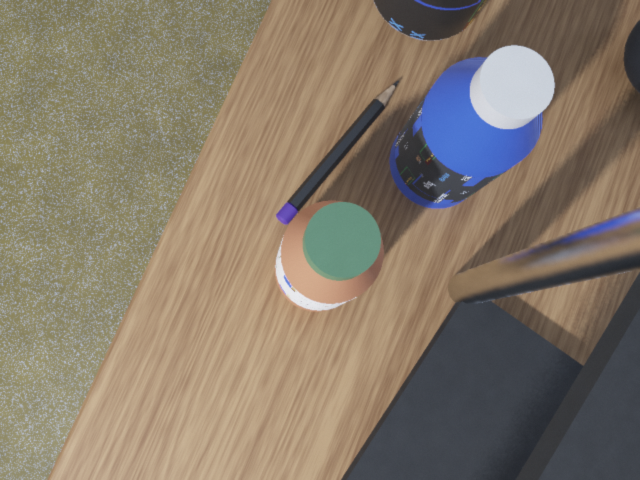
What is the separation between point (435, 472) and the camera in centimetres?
36.8

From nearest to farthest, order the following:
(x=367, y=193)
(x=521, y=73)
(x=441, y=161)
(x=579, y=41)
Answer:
(x=521, y=73) → (x=441, y=161) → (x=367, y=193) → (x=579, y=41)

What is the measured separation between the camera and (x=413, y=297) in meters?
0.393

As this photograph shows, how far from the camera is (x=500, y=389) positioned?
378 millimetres

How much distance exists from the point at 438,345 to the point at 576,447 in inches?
7.65

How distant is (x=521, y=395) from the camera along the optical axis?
37.8 cm

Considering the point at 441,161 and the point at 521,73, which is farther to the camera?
the point at 441,161

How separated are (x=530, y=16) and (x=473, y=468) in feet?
0.841

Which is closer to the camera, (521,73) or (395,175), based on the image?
(521,73)

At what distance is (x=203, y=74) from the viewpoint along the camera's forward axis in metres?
1.247

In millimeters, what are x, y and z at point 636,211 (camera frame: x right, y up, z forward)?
(91, 8, 210)

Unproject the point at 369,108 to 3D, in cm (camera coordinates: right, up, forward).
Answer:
(2.7, 7.2, 39.8)

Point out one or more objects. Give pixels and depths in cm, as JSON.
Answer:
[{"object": "pencil", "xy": [334, 157], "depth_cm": 39.2}]

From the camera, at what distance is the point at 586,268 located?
0.241 meters

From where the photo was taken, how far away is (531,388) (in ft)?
1.245

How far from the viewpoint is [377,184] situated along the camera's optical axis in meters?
0.400

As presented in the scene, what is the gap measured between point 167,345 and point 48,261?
0.875 meters

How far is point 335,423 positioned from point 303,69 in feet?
0.633
